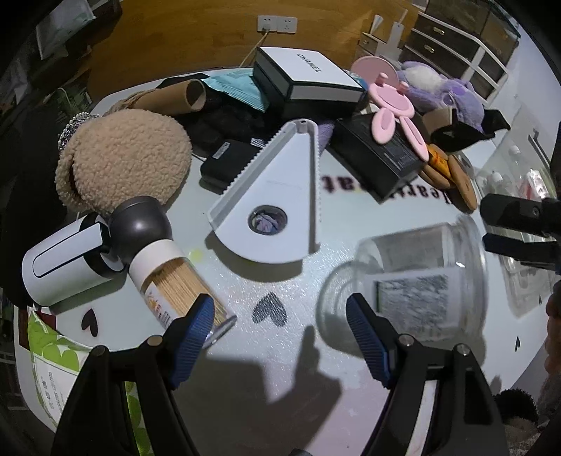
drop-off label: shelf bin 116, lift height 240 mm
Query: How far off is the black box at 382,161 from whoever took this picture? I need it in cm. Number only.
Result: 19.5
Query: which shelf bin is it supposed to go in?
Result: shelf bin 116
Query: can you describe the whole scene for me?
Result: a round-edged white table is covered with a mix of stuff, including black boxes, a white scoop-shaped piece with a hole, a clear container and a pink bunny-shaped item. dark gripper fingers reach in from the bottom and right, and their shadow falls on the tabletop. there's a wooden panel with a power outlet behind the table and drawers off to the upper right.
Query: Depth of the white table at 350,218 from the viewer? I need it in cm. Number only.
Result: 21.3
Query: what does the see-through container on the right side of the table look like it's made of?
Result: it looks like clear plastic or glass.
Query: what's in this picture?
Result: a cluttered white table with boxes, containers, a fuzzy brown item and other odds and ends, with dark gripper fingers at the edges.
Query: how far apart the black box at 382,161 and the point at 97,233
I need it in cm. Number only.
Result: 26.8
